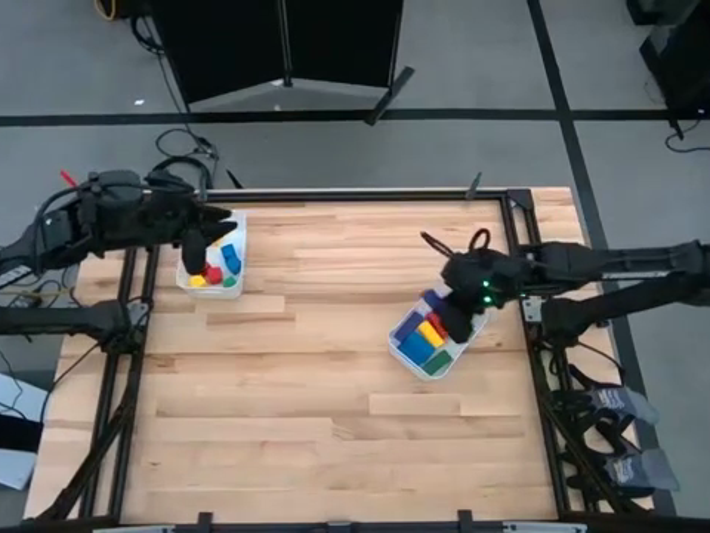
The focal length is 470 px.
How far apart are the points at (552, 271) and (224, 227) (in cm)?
50.5
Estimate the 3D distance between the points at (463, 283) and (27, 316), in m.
0.74
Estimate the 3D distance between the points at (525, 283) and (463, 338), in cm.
14.0
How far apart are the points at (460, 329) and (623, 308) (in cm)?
29.5
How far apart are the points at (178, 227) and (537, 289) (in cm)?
55.0
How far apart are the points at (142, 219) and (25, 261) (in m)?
0.16
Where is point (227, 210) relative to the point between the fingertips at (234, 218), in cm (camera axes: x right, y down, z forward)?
-1.3, -1.2, 0.2
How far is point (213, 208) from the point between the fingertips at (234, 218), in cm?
3.7
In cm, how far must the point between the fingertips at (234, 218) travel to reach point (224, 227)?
3.9
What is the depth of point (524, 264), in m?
0.73
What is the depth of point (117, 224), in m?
0.64
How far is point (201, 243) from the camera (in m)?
0.67
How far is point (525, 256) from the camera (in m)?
0.73
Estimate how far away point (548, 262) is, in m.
0.70
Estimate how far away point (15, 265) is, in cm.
64.9
